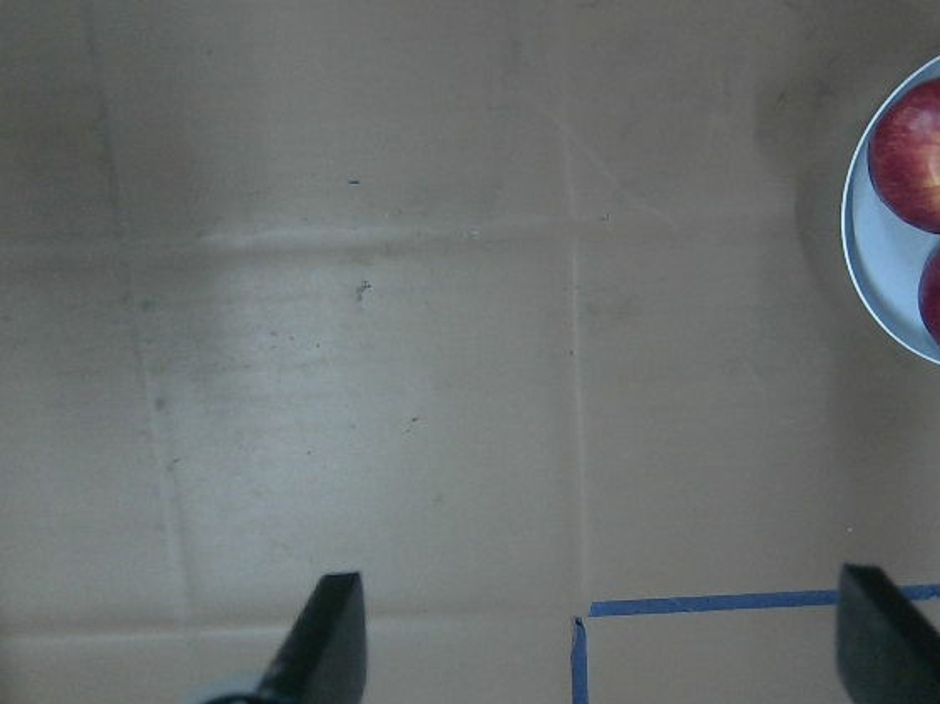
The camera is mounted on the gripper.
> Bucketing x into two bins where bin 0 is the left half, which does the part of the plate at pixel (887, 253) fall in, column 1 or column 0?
column 1
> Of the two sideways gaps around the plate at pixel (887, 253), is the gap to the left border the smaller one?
no
